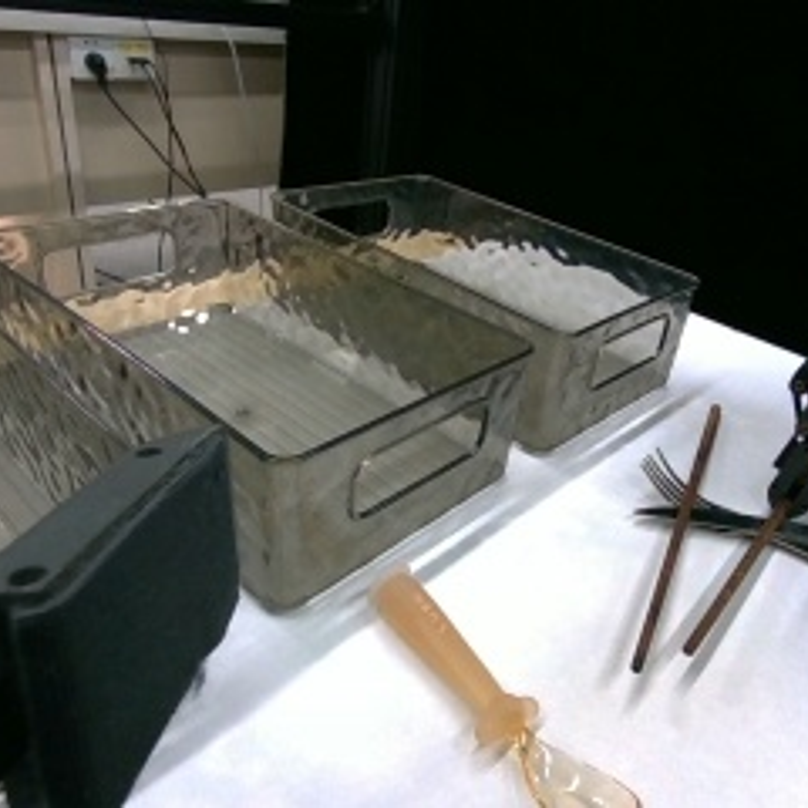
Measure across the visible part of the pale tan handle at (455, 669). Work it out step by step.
Real span ≈ 7.7 cm
Edges: (377, 588), (517, 733)
Apparent span = sqrt((517 - 377)^2 + (733 - 588)^2) = 202 px
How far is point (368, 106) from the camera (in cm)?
135.3
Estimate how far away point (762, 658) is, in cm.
30.2
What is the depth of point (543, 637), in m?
0.294
